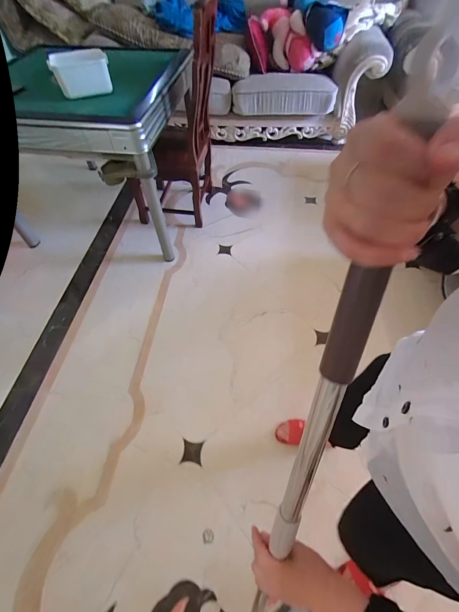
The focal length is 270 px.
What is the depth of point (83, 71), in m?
1.069
